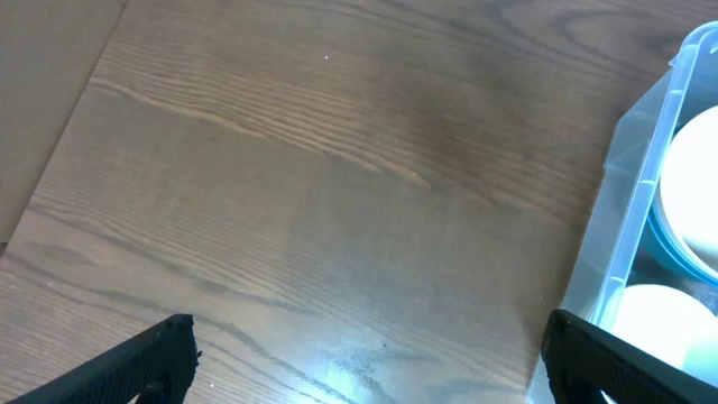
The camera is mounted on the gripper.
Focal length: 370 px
Q: what in-plane offset gets the end effector aligned with the container @ (681,95) in the wrist cam view
A) left: 9.7 inches / up: 0.9 inches B) left: 9.7 inches / down: 0.9 inches C) right: 9.7 inches / up: 0.9 inches D) right: 9.7 inches / down: 0.9 inches
A: C) right: 9.7 inches / up: 0.9 inches
Q: Would the hand remain short of the container @ (681,95) following a 4 inches forward move along its axis?
A) Yes B) No
A: A) Yes
